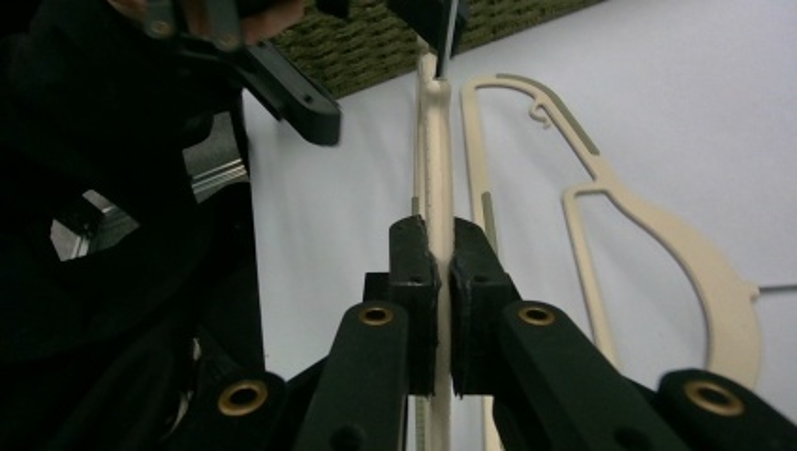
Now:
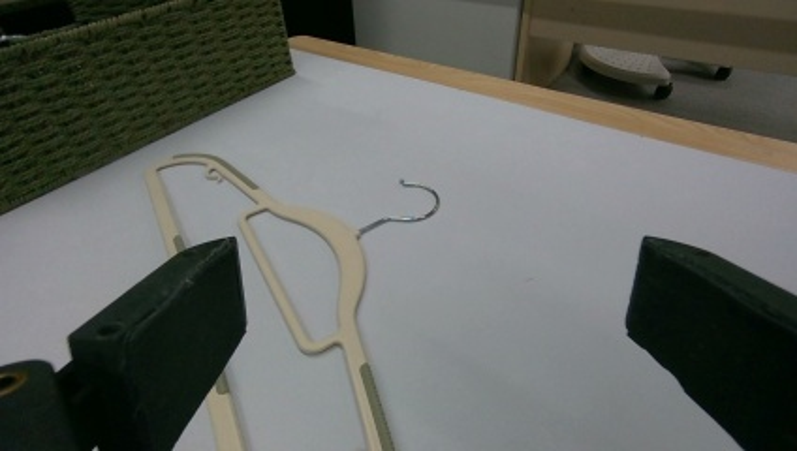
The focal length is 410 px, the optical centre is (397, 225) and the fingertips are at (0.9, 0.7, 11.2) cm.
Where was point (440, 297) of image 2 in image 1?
out of view
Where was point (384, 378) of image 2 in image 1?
out of view
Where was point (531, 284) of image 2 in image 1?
out of view
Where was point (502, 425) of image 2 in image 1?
out of view
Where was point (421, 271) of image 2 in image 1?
out of view
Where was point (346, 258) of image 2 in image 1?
[727, 329]
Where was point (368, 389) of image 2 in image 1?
out of view
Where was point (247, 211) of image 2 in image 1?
[578, 186]
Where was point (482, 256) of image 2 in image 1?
out of view
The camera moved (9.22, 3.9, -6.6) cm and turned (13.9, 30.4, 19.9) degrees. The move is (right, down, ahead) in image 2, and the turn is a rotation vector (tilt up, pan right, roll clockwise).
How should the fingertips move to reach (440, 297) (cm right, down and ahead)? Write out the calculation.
In image 1: out of view, so can't triangulate
Depth ≈ 26.4 cm
Right of the camera = (x − centre x) × depth ÷ focal length = (440 − 397) × 26.4 ÷ 410 = 2.8 cm
Down from the camera = (y − centre y) × depth ÷ focal length = (297 − 225) × 26.4 ÷ 410 = 4.6 cm
Offset = (right, down, depth) − fingertips = (2.8, 4.6, 26.4) − (0.9, 0.7, 11.2) = (1.9, 3.9, 15.2) cm
Would closing now pinch that exact spot? no
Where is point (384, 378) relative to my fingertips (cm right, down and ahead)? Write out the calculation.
In image 1: out of view, so can't triangulate
Depth ≈ 22.5 cm
Right of the camera = (x − centre x) × depth ÷ focal length = (384 − 397) × 22.5 ÷ 410 = -0.7 cm
Down from the camera = (y − centre y) × depth ÷ focal length = (378 − 225) × 22.5 ÷ 410 = 8.4 cm
Offset = (right, down, depth) − fingertips = (-0.7, 8.4, 22.5) − (0.9, 0.7, 11.2) = (-1.6, 7.7, 11.3) cm
Would closing now pinch that exact spot? no
